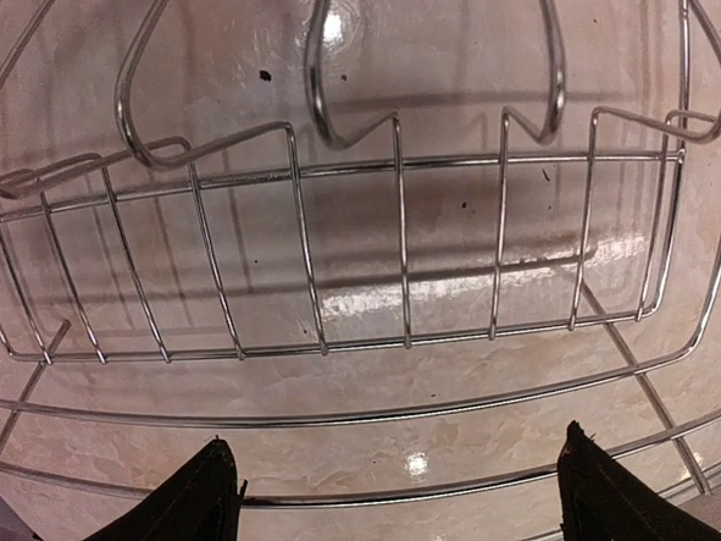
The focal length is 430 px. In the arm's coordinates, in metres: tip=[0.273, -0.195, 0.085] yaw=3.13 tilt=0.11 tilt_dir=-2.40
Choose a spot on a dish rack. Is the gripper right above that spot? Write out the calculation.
Dish rack: pixel (685, 126)
Where the gripper would land: (377, 303)
Gap right in the picture ≈ 0.131 m
Gap up in the picture ≈ 0.072 m
Picture right, in the arm's axes = (cos(yaw), sin(yaw)) = (cos(3.13), sin(3.13)) = (-1.000, 0.012)
Picture up, in the arm's axes = (-sin(yaw), cos(yaw)) = (-0.012, -1.000)
Move = gap right · picture right + gap up · picture up = 0.131 · (-1.000, 0.012) + 0.072 · (-0.012, -1.000) = (-0.132, -0.070) m
New position = tip + move = (0.273, -0.195) + (-0.132, -0.070) = (0.141, -0.265) m
Length of the move = √((-0.132)² + (-0.070)²) = 0.149 m
Lined up (within 0.02 m)? 0.149 ≥ 0.02, so no
